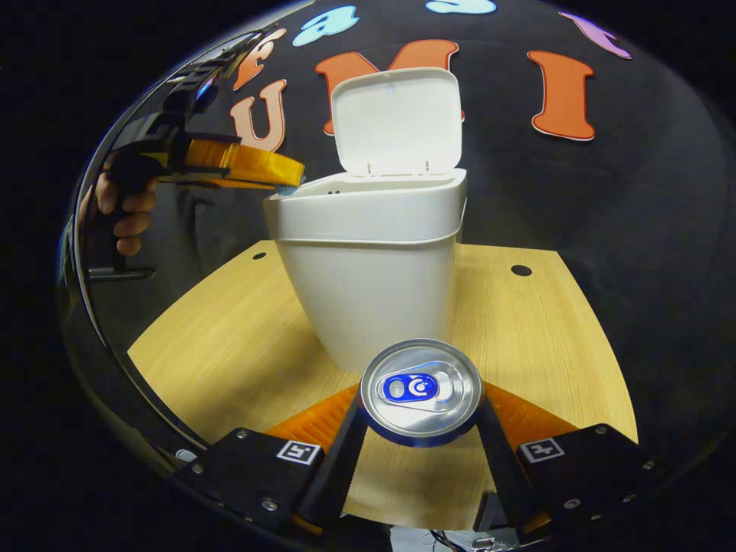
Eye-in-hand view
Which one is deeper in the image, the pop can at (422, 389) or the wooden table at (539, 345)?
wooden table
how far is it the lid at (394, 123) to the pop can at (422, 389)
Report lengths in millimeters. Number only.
345
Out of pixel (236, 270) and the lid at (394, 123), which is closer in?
lid at (394, 123)
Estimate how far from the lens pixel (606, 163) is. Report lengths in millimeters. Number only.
274
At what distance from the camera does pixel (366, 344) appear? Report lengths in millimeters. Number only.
286
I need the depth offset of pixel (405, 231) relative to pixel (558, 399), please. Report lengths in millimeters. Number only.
-40
